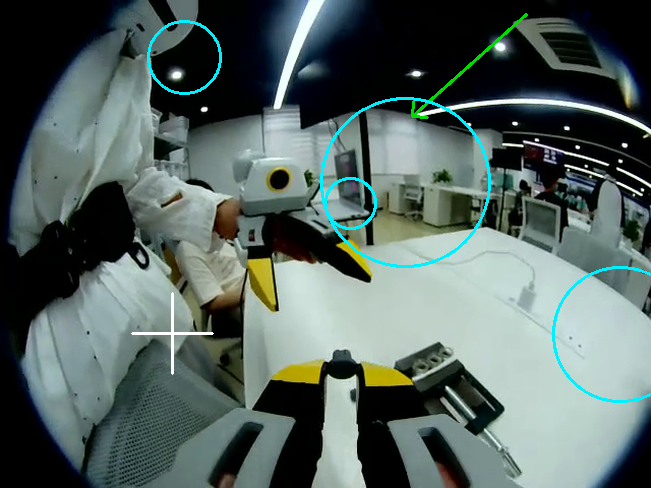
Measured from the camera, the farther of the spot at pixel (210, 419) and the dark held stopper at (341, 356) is the spot at pixel (210, 419).
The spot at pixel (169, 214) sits 9.8 inches from the camera.
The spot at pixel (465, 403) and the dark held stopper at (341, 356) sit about 7.7 inches from each other.
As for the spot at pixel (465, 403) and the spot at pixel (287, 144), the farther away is the spot at pixel (287, 144).
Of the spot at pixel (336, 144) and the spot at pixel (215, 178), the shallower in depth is the spot at pixel (215, 178).
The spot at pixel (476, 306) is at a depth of 15.9 inches.
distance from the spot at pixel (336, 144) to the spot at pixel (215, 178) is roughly 106.7 inches
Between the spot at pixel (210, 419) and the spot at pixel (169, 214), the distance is 11.5 inches.
